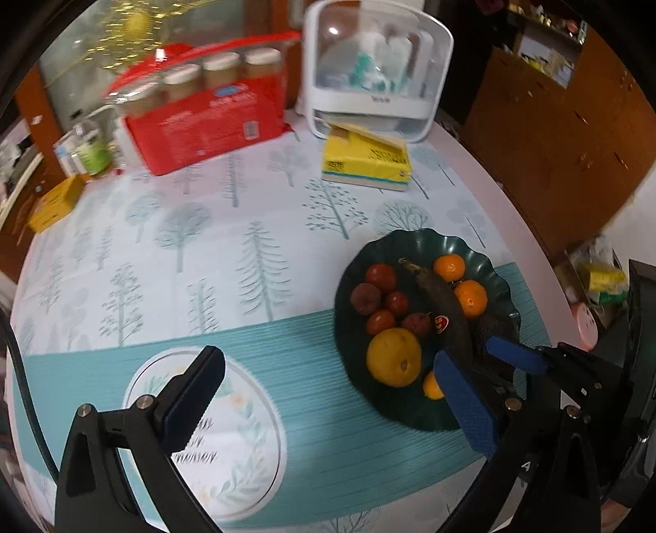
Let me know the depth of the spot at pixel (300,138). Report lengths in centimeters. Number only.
43.5
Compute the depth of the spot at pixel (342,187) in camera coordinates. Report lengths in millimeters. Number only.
369
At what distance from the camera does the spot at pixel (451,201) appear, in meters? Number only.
0.375
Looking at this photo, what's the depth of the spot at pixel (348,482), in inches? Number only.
7.4
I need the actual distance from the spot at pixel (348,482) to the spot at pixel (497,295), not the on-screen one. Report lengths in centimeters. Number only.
28.1
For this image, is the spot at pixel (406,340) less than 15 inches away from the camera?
yes
